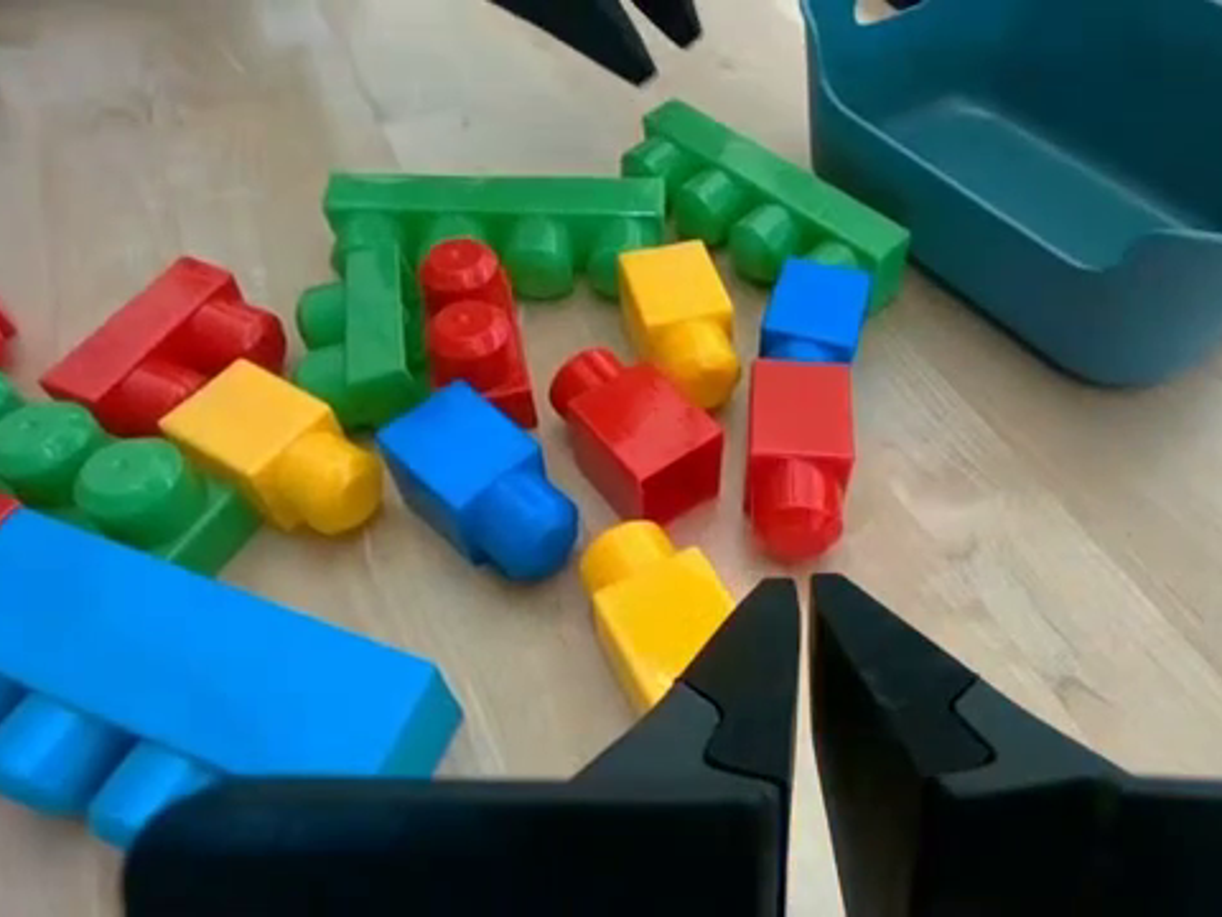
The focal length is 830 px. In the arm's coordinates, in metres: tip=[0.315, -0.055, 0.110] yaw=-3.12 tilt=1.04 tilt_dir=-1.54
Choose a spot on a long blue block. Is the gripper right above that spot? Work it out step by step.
Long blue block: at (113, 678)
Going straight down, the gripper lands at: (774, 845)
Error right in the picture ≈ -0.152 m
Error up in the picture ≈ 0.026 m
Picture right, in the arm's axes = (cos(yaw), sin(yaw)) = (cos(-3.12), sin(-3.12)) = (-1.000, -0.022)
Picture up, in the arm's axes = (-sin(yaw), cos(yaw)) = (0.022, -1.000)
Move = error right · picture right + error up · picture up = -0.152 · (-1.000, -0.022) + 0.026 · (0.022, -1.000) = (0.153, -0.023) m
New position = tip + move = (0.315, -0.055) + (0.153, -0.023) = (0.468, -0.078) m
Length of the move = √(0.153² + (-0.023)²) = 0.155 m
Lined up (within 0.02 m)? 0.155 ≥ 0.02, so no
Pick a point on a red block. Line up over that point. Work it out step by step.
Red block: at (645, 434)
Going straight down, the gripper lands at: (774, 845)
Error right in the picture ≈ -0.035 m
Error up in the picture ≈ 0.104 m
Picture right, in the arm's axes = (cos(yaw), sin(yaw)) = (cos(-3.12), sin(-3.12)) = (-1.000, -0.022)
Picture up, in the arm's axes = (-sin(yaw), cos(yaw)) = (0.022, -1.000)
Move = error right · picture right + error up · picture up = -0.035 · (-1.000, -0.022) + 0.104 · (0.022, -1.000) = (0.037, -0.103) m
New position = tip + move = (0.315, -0.055) + (0.037, -0.103) = (0.352, -0.158) m
Length of the move = √(0.037² + (-0.103)²) = 0.109 m
Already lined up (within 0.02 m)? 0.109 ≥ 0.02, so no
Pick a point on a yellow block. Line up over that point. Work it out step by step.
Yellow block: at (253, 429)
Going straight down, the gripper lands at: (774, 845)
Error right in the picture ≈ -0.147 m
Error up in the picture ≈ 0.102 m
Picture right, in the arm's axes = (cos(yaw), sin(yaw)) = (cos(-3.12), sin(-3.12)) = (-1.000, -0.022)
Picture up, in the arm's axes = (-sin(yaw), cos(yaw)) = (0.022, -1.000)
Move = error right · picture right + error up · picture up = -0.147 · (-1.000, -0.022) + 0.102 · (0.022, -1.000) = (0.149, -0.099) m
New position = tip + move = (0.315, -0.055) + (0.149, -0.099) = (0.464, -0.154) m
Length of the move = √(0.149² + (-0.099)²) = 0.179 m
Already lined up (within 0.02 m)? 0.179 ≥ 0.02, so no
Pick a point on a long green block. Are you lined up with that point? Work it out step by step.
Long green block: at (752, 202)
Going straight down, the gripper lands at: (774, 845)
Error right in the picture ≈ 0.000 m
Error up in the picture ≈ 0.227 m
Picture right, in the arm's axes = (cos(yaw), sin(yaw)) = (cos(-3.12), sin(-3.12)) = (-1.000, -0.022)
Picture up, in the arm's axes = (-sin(yaw), cos(yaw)) = (0.022, -1.000)
Move = error right · picture right + error up · picture up = 0.000 · (-1.000, -0.022) + 0.227 · (0.022, -1.000) = (0.005, -0.227) m
New position = tip + move = (0.315, -0.055) + (0.005, -0.227) = (0.320, -0.282) m
Length of the move = √(0.005² + (-0.227)²) = 0.227 m
Lined up (within 0.02 m)? 0.227 ≥ 0.02, so no
